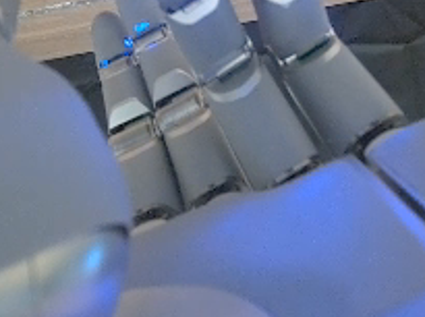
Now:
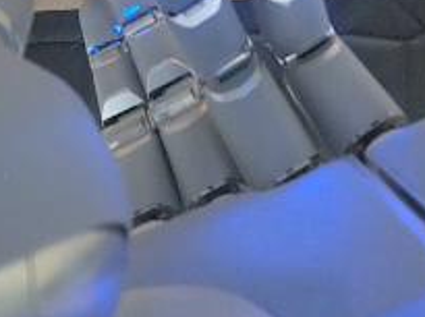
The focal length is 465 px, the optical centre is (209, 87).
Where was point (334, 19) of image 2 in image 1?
[336, 27]
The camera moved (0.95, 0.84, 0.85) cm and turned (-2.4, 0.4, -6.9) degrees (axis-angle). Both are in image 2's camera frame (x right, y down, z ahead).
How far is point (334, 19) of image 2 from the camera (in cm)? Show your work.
In image 1: (336, 27)
Lens distortion: small, but non-square pixels can throw off triangulation
Depth ≈ 70.2 cm
